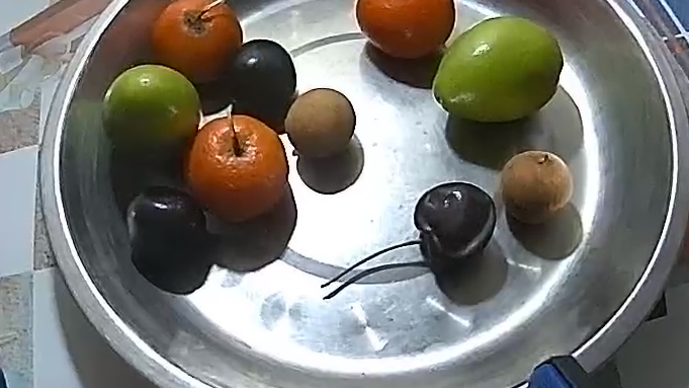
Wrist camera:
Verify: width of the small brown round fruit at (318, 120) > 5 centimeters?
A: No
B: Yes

A

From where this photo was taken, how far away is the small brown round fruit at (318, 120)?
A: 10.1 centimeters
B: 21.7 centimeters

B

